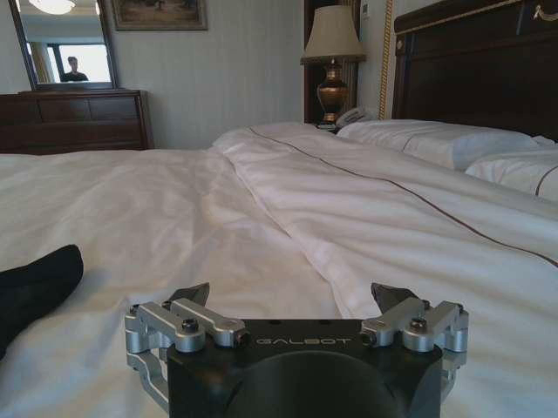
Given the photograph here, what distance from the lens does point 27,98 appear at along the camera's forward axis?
2.591 metres

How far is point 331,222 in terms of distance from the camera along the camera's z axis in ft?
1.518

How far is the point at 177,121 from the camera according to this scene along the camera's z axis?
3.359 metres

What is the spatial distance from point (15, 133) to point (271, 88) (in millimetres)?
2253

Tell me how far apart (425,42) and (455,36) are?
0.688 ft

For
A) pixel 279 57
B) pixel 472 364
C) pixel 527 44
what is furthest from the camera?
pixel 279 57

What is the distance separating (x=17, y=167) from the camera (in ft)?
3.657

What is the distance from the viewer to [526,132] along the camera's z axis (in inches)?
47.38

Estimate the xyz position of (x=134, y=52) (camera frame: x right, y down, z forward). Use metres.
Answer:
(-1.279, -1.448, 3.086)

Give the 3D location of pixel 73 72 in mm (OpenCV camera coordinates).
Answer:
(-1785, -1230, 2997)

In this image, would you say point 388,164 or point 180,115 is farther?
point 180,115

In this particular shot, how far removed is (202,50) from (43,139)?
1.592 m

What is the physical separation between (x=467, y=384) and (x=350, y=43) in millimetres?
2233

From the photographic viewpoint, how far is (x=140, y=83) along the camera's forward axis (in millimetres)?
3175

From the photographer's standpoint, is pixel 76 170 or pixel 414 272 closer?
pixel 414 272

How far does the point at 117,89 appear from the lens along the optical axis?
285.7 cm

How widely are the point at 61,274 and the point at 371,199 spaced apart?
426 millimetres

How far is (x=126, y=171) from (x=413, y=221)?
2.781ft

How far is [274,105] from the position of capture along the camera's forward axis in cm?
353.3

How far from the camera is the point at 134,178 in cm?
90.0

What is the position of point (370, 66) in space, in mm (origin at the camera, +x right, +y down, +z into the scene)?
(626, -957, 2243)

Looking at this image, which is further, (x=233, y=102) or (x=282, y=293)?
(x=233, y=102)

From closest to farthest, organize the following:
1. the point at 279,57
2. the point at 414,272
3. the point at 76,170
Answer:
the point at 414,272
the point at 76,170
the point at 279,57
